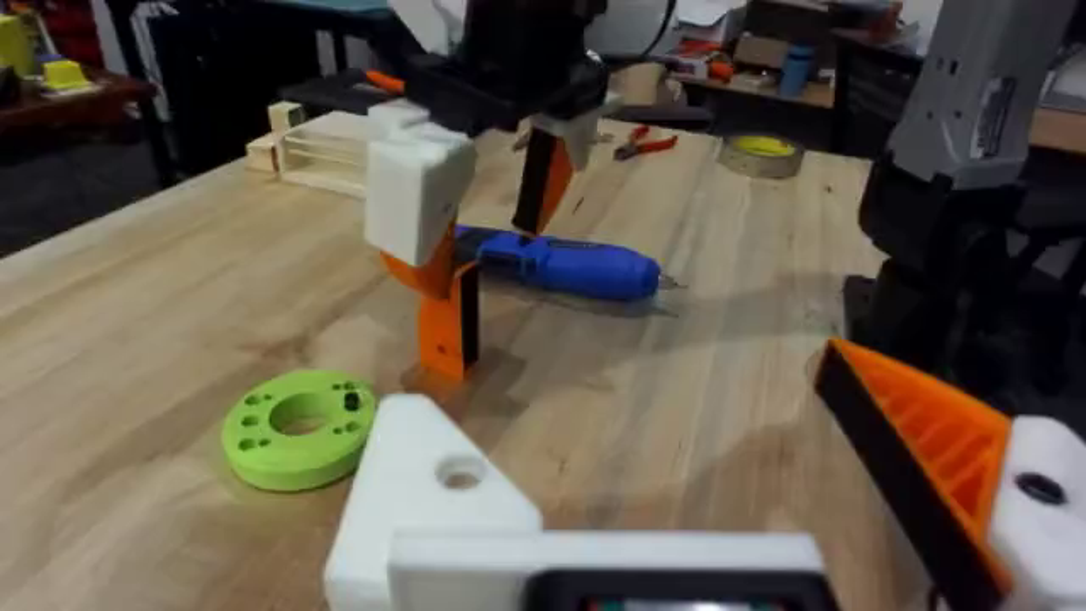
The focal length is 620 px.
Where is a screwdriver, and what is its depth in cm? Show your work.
Position in the image: (552, 262)
Edge pixels: (555, 290), (562, 240)
Span in pixels = √((562 − 555)² + (290 − 240)²) = 50 px
Physical span ≈ 4.3 cm
Distance from the camera = focal length × physical span / span in pixels = 620 × 4.3 / 50 = 53.3 cm
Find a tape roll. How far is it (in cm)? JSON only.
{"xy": [764, 153], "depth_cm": 79.5}
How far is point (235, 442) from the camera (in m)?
0.346
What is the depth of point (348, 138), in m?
0.684
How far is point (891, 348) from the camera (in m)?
0.461
